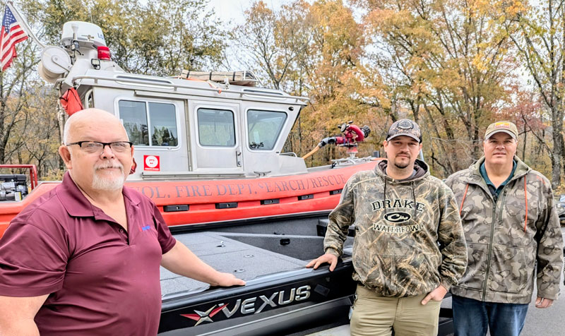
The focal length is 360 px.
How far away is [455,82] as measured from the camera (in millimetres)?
13055

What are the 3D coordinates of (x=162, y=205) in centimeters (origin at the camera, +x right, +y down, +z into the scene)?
(-135, 42, 408)

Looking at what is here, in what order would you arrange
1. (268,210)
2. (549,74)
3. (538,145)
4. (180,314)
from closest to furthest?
(180,314) → (268,210) → (549,74) → (538,145)

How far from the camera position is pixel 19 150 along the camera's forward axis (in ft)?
57.6

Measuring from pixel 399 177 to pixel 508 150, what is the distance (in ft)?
2.47

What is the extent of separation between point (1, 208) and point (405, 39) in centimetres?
1483

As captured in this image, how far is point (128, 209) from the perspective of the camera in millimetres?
1453

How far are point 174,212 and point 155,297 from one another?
2.88 m

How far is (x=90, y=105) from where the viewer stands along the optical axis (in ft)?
14.0

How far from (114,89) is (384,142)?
10.9 feet

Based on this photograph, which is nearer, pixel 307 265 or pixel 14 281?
pixel 14 281

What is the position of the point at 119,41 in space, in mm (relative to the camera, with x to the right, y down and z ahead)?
(-7465, -5788, 16625)

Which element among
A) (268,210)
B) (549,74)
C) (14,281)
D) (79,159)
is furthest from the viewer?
(549,74)

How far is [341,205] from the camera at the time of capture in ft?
7.42

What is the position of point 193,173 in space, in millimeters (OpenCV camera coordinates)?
(-1130, 67, 4605)

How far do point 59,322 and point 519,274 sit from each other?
7.77ft

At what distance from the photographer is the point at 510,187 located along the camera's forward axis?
2.26 metres

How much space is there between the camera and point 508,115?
14.5m

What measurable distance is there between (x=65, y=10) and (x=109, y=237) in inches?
709

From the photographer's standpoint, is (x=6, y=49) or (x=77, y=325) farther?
(x=6, y=49)

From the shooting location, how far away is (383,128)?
18.5 meters

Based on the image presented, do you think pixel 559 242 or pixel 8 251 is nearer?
pixel 8 251

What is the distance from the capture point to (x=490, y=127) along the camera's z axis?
2.38m
